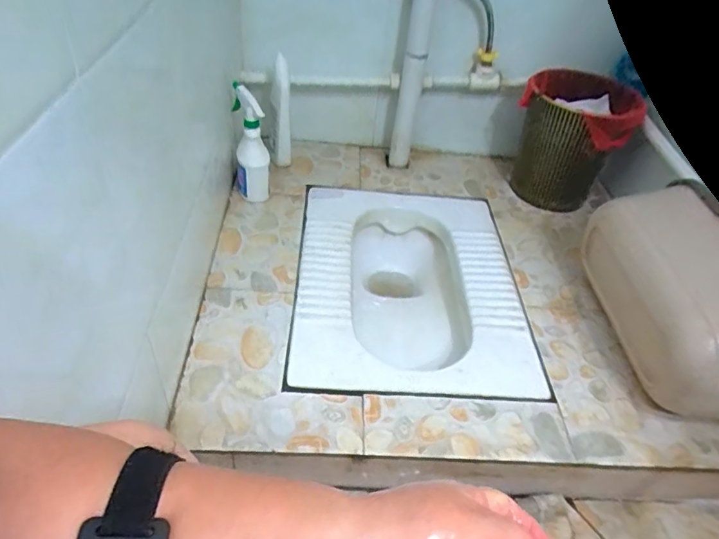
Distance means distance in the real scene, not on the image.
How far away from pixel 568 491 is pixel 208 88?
90.2 cm

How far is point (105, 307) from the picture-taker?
0.45 m

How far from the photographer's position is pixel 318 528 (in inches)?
8.79

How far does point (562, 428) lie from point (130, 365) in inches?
23.55

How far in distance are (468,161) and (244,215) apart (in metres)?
0.58

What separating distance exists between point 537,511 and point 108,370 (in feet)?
2.00

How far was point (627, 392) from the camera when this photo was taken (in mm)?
795

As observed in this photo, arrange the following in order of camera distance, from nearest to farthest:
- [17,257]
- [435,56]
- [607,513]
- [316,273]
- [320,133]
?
[17,257] → [607,513] → [316,273] → [435,56] → [320,133]

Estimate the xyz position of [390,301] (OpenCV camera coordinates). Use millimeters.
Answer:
(66, 70, 1081)

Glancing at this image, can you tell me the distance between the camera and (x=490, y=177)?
1.23 meters

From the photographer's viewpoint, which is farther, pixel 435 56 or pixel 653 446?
pixel 435 56

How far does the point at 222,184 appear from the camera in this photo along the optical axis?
994mm

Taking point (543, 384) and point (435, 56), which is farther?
point (435, 56)

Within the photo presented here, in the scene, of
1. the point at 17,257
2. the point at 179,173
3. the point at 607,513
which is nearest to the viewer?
the point at 17,257

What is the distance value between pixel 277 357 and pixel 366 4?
81.9 cm

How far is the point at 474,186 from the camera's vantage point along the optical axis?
1.18 m

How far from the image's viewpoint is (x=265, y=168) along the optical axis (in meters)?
1.04

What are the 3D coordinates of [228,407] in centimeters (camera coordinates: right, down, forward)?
(-18.3, 19.3, 70.1)

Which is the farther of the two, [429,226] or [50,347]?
[429,226]

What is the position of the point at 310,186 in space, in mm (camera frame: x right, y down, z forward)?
(-110, -185, 1124)

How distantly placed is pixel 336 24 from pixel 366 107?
188 millimetres

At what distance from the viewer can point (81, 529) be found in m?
0.21

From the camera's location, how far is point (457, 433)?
70.9 centimetres
